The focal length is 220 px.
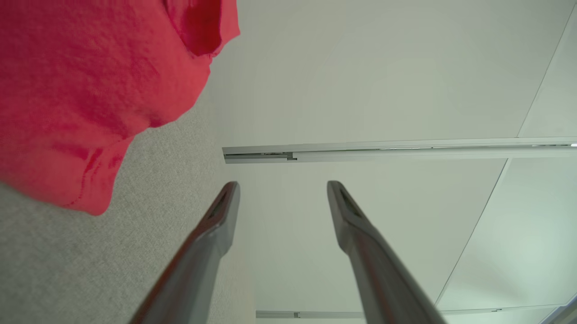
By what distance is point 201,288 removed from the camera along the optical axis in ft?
0.208

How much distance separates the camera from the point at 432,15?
1.829 feet

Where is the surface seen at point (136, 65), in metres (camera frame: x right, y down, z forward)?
(-0.079, -0.055, 0.112)

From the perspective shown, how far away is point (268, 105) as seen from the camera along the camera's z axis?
0.683 meters

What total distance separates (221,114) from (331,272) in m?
0.887

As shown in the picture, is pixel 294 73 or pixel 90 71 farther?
pixel 294 73

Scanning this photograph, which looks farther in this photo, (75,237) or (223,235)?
(75,237)

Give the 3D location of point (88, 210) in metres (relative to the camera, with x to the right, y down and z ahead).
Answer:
(-0.117, 0.023, 0.124)

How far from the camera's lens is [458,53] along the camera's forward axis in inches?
23.69

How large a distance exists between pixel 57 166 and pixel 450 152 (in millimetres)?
924

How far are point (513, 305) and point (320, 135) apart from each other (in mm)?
1680

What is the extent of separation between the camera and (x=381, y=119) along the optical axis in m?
0.699

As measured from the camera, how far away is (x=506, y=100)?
0.660m

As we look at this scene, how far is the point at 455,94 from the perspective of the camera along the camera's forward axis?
656mm

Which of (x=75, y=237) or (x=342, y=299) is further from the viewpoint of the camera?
(x=342, y=299)

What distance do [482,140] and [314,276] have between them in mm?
898

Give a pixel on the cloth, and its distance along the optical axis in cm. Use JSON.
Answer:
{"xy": [90, 90], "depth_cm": 10.4}

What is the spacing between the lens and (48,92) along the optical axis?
92 mm
